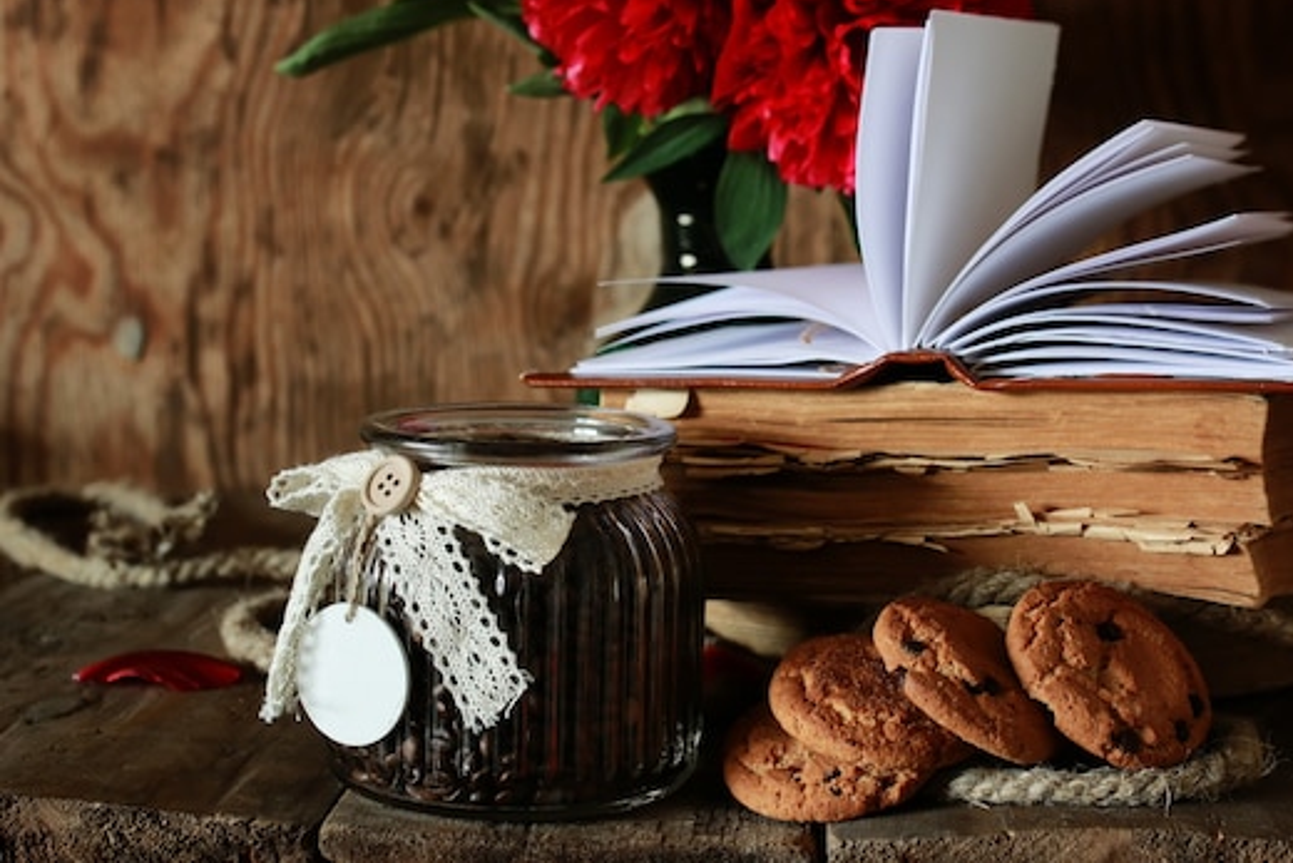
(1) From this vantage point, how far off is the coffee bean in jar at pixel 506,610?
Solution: 73.5 centimetres.
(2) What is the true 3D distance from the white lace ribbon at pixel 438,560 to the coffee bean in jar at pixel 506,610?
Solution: 2.4 centimetres.
